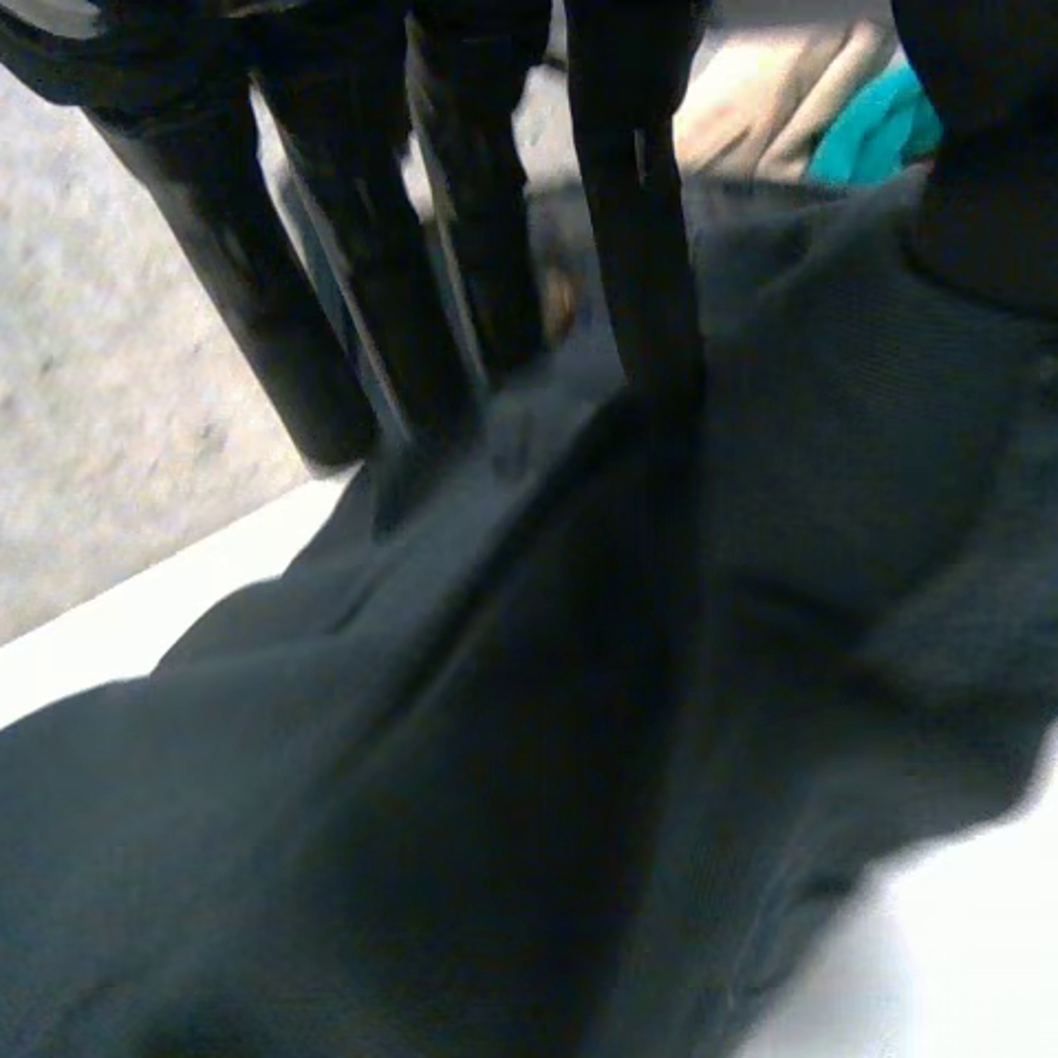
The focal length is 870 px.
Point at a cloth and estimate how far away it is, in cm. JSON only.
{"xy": [752, 120], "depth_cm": 43.7}
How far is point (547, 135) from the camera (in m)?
0.909
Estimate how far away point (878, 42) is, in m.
0.470
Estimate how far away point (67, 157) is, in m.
0.625
